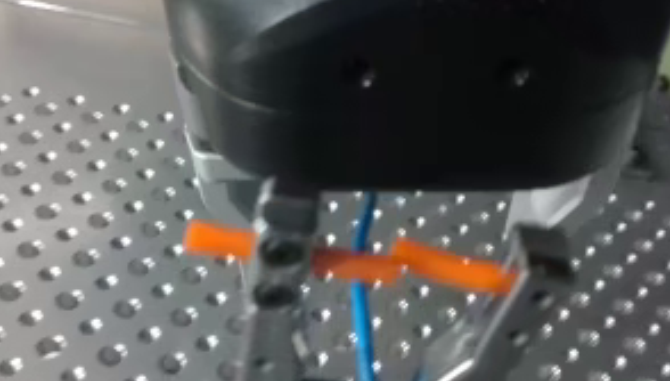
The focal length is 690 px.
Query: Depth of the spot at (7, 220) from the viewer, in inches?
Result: Maybe 10.5 in.
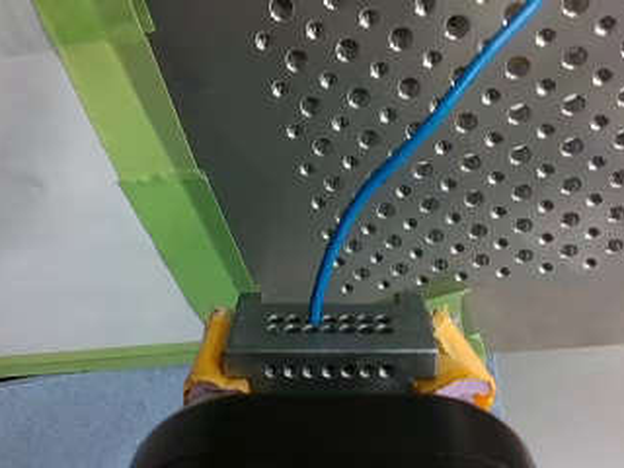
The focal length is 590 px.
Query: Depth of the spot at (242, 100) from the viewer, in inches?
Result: Maybe 9.6 in.
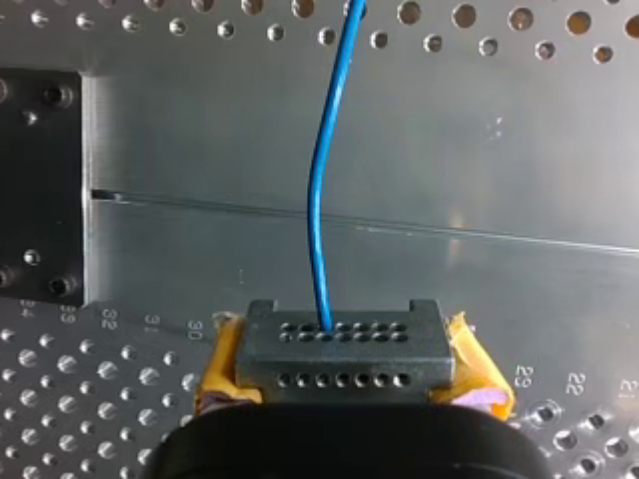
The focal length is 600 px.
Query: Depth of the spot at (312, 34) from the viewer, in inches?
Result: Maybe 9.2 in.
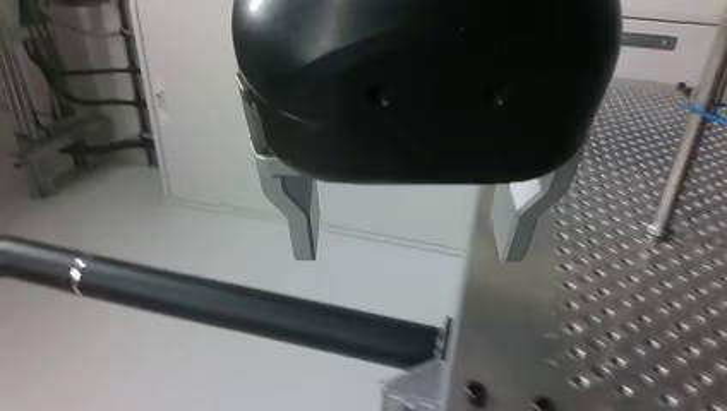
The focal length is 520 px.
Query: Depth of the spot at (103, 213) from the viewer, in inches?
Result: Maybe 64.2 in.
